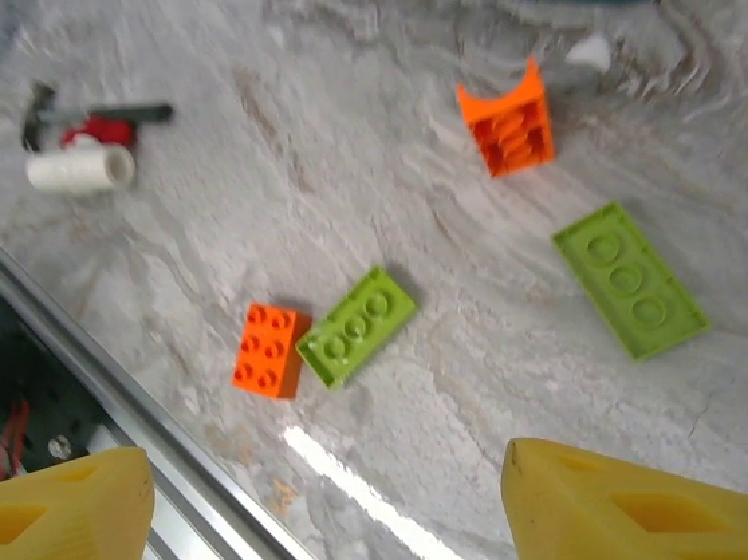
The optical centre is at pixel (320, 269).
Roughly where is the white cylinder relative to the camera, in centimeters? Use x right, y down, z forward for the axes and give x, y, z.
[-17.3, -7.3, 37.6]
